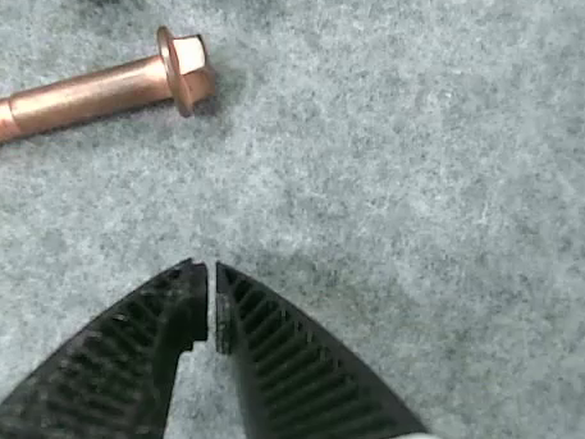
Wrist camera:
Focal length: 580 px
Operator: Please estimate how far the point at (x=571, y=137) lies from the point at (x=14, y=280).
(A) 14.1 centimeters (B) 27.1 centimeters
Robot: (A) 14.1 centimeters
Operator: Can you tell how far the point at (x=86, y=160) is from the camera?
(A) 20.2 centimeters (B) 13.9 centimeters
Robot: (B) 13.9 centimeters
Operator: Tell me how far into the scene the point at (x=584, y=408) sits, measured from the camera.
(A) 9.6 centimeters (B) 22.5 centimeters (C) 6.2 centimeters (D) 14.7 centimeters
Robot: (D) 14.7 centimeters
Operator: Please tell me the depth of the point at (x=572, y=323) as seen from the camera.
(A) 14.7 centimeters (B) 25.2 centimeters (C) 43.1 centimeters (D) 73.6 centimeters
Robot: (A) 14.7 centimeters
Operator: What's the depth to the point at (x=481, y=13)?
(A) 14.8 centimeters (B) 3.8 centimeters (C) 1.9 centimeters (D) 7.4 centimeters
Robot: (A) 14.8 centimeters
